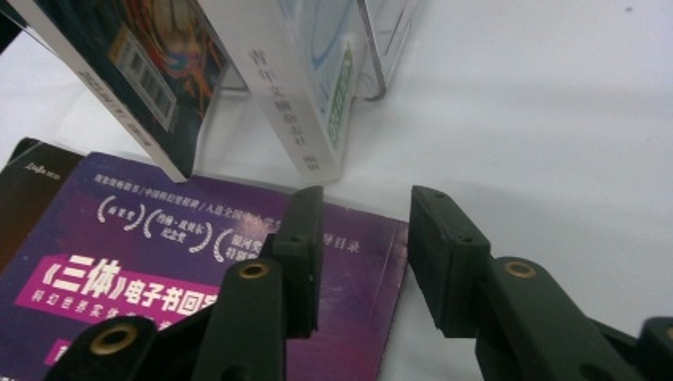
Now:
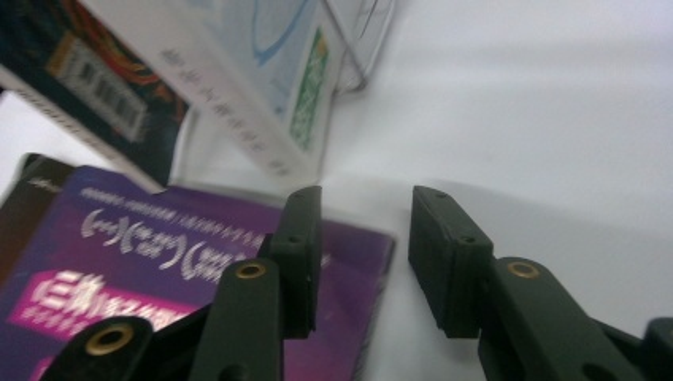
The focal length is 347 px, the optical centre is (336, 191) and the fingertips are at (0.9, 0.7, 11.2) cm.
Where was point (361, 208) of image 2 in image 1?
[381, 201]
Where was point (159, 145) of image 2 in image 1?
[185, 136]
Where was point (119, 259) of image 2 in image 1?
[141, 244]
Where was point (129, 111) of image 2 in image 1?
[165, 102]
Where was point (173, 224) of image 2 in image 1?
[201, 211]
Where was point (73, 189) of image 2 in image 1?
[85, 176]
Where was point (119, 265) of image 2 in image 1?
[141, 250]
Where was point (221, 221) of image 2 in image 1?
[249, 210]
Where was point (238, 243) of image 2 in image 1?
[270, 230]
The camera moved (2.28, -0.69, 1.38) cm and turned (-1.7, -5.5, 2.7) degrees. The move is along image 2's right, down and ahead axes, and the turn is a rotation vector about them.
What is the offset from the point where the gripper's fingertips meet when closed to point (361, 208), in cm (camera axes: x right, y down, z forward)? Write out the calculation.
Match in image 1: (381, 201)
Lens distortion: small
With the camera's turn undone = (381, 201) rotated by (1.7, 5.5, -2.7) degrees = (416, 188)
Parallax in x = 416 - 361 = 55 px
Pixels from centre = 416 - 336 = 80 px
Depth = (focal length * move right - pixels from centre * move ahead) / parallax = (347 * 2.28 - 80 * 1.38) / 55 = (791.16 - 110.4) / 55 = 680.76 / 55 = 12.4 cm
Right of the camera = (x - centre x) * depth / focal length = (361 - 336) * 12.4 / 347 = 0.9 cm
Down from the camera = (y - centre y) * depth / focal length = (208 - 191) * 12.4 / 347 = 0.6 cm
From the fingertips = (right, down, depth) - fingertips = (0.9, 0.6, 12.4) - (0.9, 0.7, 11.2) = (0.0, -0.1, 1.2) cm
Between the fingers? maybe
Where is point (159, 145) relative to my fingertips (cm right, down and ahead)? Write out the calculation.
Match in image 1: (185, 136)
Lens distortion: small
With the camera's turn undone = (185, 136) rotated by (1.7, 5.5, -2.7) degrees = (220, 134)
Parallax in x = 220 - 159 = 61 px
Pixels from centre = 220 - 336 = -116 px
Depth = (focal length * move right - pixels from centre * move ahead) / parallax = (347 * 2.28 - (-116) * 1.38) / 61 = (791.16 - (-160.08)) / 61 = 951.24 / 61 = 15.6 cm
Right of the camera = (x - centre x) * depth / focal length = (159 - 336) * 15.6 / 347 = -8.0 cm
Down from the camera = (y - centre y) * depth / focal length = (145 - 191) * 15.6 / 347 = -2.1 cm
From the fingertips = (right, down, depth) - fingertips = (-8.0, -2.1, 15.6) - (0.9, 0.7, 11.2) = (-8.9, -2.8, 4.4) cm
Between the fingers? no
